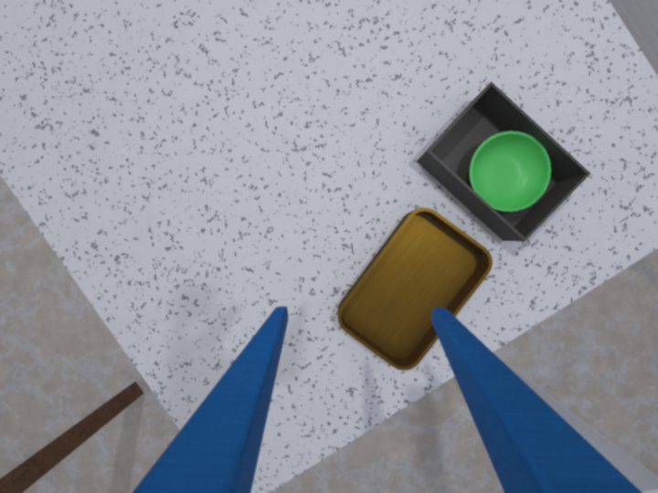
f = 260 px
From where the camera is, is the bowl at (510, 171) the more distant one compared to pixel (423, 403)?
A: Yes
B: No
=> B
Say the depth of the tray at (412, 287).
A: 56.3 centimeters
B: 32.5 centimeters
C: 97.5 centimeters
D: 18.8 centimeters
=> B
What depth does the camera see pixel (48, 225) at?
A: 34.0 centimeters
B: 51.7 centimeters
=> A
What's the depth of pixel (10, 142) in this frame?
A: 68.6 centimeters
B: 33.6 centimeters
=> B
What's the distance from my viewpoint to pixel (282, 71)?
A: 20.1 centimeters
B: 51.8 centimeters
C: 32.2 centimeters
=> C
